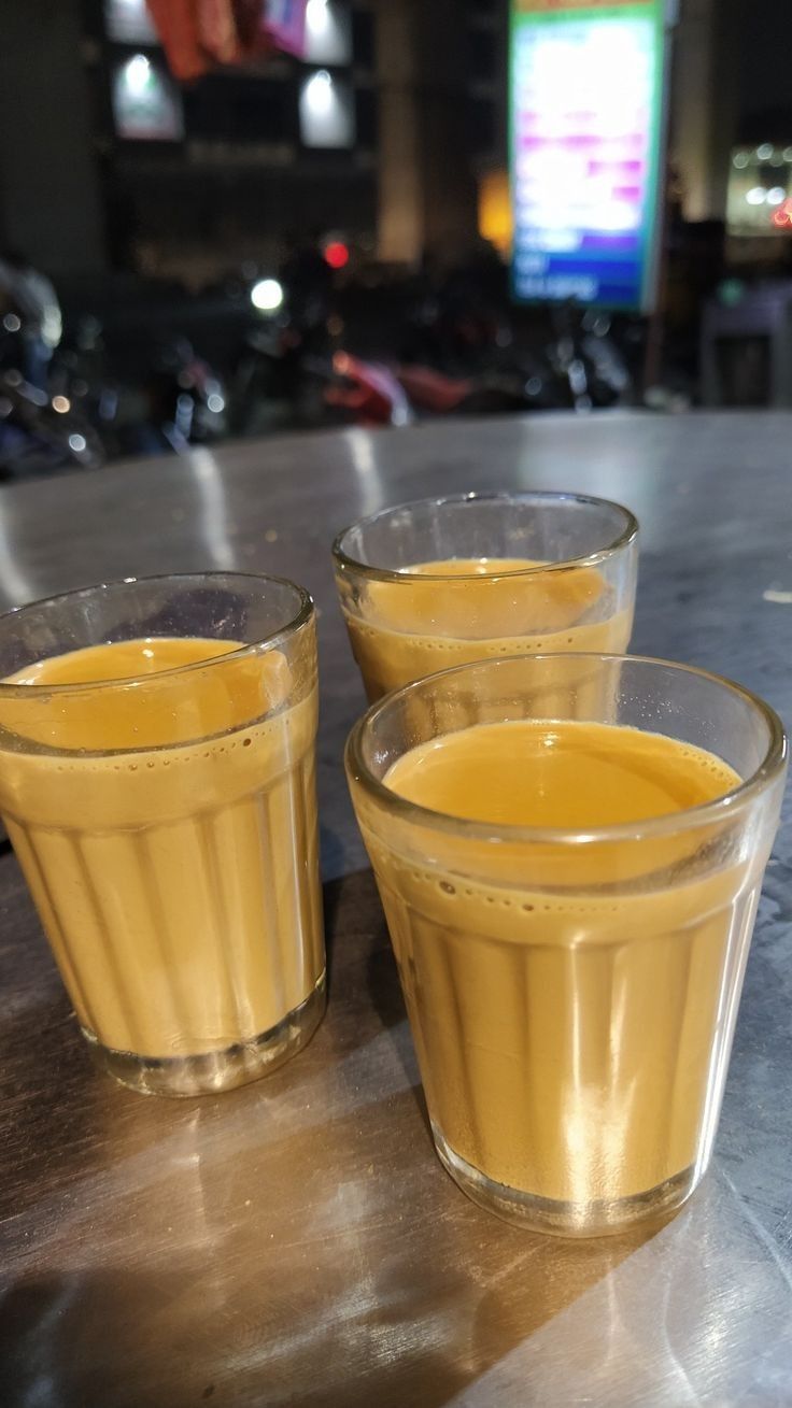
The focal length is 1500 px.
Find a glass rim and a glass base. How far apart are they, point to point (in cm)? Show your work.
Glass rim: pixel (569, 833), depth ≈ 20.6 cm
Glass base: pixel (561, 1210), depth ≈ 23.7 cm
Difference across the image ≈ 6.2 cm
Depth difference = 23.7 - 20.6 = 3.1 cm
Total distance = sqrt(difference across the image^2 + depth difference^2) = sqrt(6.2^2 + 3.1^2) = 6.9 cm
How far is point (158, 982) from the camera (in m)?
0.270
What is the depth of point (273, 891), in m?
0.275
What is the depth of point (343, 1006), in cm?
29.2
